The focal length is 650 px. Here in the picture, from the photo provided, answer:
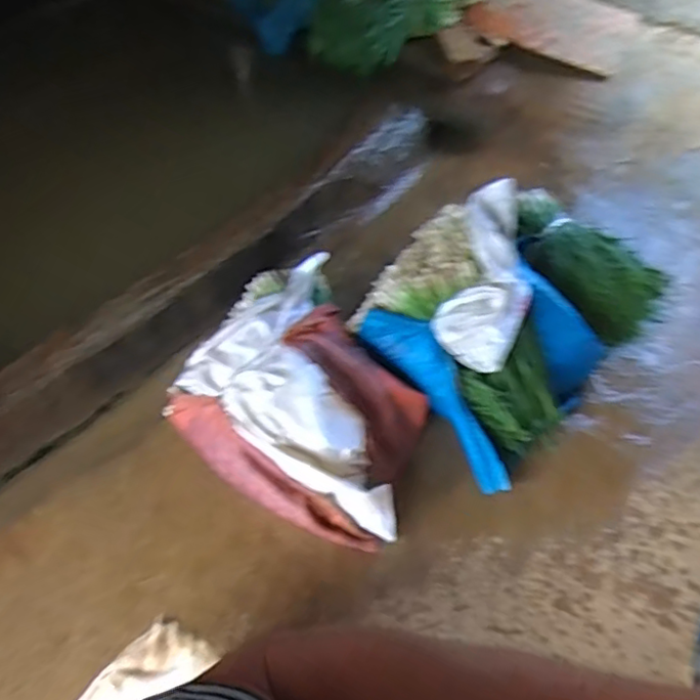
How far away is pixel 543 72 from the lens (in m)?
2.406

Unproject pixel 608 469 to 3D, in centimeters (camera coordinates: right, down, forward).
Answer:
(63.4, 29.3, 160.4)

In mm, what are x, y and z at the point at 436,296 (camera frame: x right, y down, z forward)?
(209, -130, 1578)

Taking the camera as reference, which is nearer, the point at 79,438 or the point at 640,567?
the point at 640,567

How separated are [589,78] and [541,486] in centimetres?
160.1

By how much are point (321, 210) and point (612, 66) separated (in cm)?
121.2

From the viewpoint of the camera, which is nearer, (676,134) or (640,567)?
(640,567)

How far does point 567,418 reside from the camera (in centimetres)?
168.4

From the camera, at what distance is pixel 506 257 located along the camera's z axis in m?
1.559

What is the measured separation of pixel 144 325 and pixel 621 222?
1.521 metres

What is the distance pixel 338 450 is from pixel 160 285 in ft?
2.470

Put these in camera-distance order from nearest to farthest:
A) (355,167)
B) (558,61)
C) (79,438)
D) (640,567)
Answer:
1. (640,567)
2. (79,438)
3. (355,167)
4. (558,61)

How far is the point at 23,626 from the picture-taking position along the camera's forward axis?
1429mm

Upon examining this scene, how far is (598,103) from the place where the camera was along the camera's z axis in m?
2.351

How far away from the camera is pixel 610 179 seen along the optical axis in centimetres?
225.0

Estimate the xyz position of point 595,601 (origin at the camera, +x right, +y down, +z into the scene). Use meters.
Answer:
(0.532, 0.545, 1.418)

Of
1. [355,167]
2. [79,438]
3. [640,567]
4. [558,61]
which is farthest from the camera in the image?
[558,61]

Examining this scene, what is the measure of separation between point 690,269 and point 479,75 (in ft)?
3.378

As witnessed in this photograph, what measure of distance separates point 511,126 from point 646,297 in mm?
879

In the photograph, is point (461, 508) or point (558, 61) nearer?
point (461, 508)

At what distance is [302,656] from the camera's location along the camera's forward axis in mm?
291

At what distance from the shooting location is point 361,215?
2.137 m

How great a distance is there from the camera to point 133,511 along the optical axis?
1.549 metres
